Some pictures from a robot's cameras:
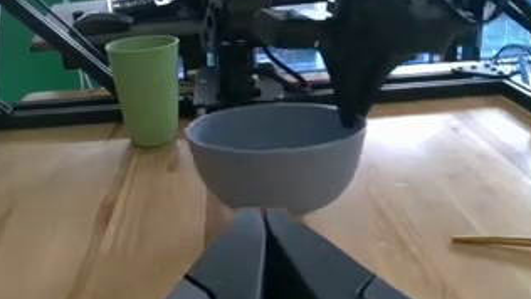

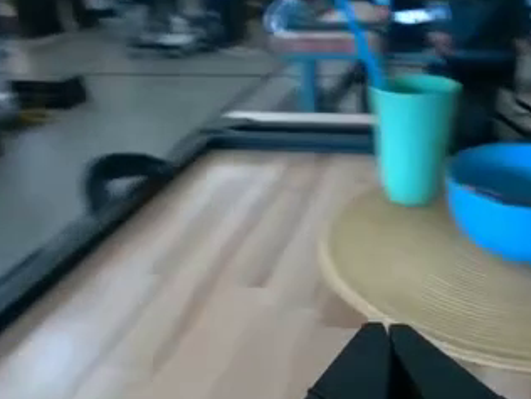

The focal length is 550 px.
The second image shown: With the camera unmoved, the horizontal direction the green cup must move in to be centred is left.
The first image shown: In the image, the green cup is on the left.
